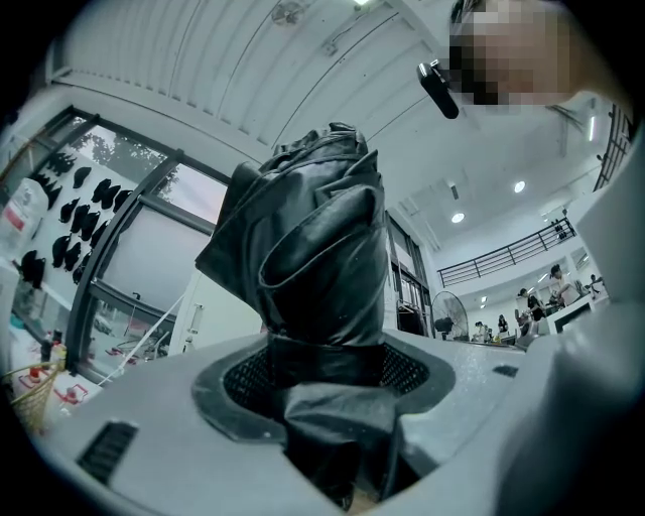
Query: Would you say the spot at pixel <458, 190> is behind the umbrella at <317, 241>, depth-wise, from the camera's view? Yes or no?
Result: yes
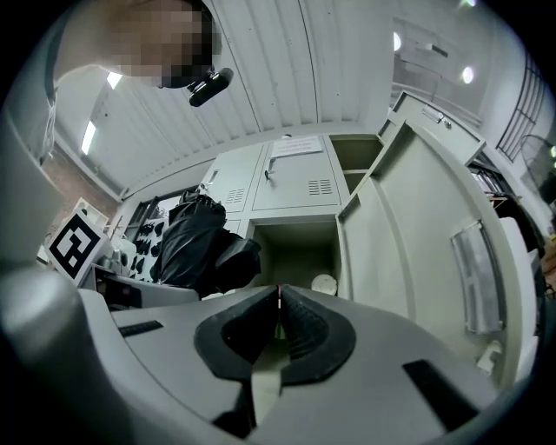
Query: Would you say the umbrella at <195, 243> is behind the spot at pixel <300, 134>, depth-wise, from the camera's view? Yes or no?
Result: no
